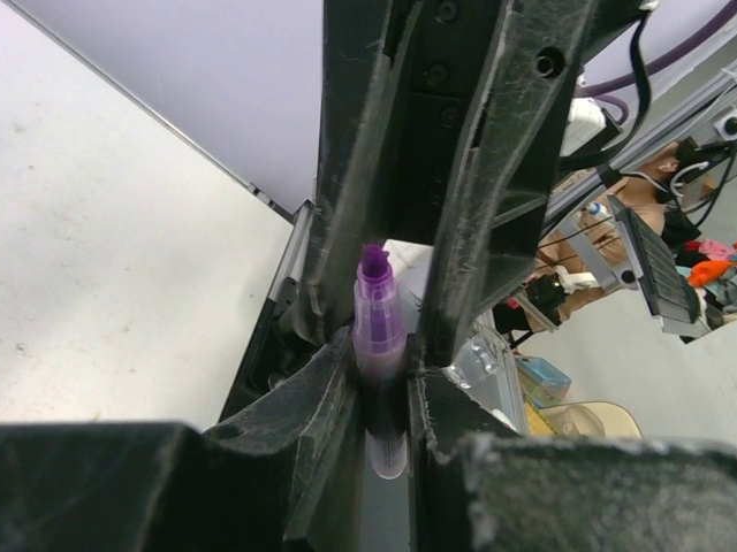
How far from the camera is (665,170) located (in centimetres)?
68.3

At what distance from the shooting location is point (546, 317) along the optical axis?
60.75 inches

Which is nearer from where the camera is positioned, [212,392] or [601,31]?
[601,31]

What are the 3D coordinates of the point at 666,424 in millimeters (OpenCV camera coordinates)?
(1447, 724, 2304)

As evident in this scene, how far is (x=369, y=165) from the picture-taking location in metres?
0.120

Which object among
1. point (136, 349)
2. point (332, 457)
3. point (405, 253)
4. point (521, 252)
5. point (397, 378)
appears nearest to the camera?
point (332, 457)

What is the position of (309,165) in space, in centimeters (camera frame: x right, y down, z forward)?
(-9.5, -18.0, 81.9)

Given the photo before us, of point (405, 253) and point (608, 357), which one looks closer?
point (405, 253)

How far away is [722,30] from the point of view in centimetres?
70.0

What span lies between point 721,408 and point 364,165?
2684mm

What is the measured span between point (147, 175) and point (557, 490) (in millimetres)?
690

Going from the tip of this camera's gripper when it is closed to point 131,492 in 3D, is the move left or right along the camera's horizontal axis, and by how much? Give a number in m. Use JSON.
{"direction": "left", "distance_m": 0.020}

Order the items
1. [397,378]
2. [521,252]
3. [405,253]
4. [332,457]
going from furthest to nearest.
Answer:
1. [405,253]
2. [521,252]
3. [397,378]
4. [332,457]

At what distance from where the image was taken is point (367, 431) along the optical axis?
12.3cm

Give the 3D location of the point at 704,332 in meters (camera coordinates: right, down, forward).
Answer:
(1.714, 0.290, 2.413)

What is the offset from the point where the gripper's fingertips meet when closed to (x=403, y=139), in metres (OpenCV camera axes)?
(0.007, -0.064, 0.015)

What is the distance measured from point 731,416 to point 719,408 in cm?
6.2

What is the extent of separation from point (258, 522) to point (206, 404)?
0.483 metres

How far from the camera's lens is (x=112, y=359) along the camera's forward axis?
464mm

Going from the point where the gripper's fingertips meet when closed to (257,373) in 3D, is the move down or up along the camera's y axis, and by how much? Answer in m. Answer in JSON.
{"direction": "down", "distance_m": 0.090}

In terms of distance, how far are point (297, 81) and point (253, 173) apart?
17.2cm

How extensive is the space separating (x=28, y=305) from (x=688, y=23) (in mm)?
891

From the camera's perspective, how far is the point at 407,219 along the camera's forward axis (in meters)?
0.175

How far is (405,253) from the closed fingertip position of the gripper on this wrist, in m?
0.398

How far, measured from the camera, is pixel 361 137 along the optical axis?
0.395 ft

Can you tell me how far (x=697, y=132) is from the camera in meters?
0.684

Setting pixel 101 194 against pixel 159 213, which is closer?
pixel 101 194
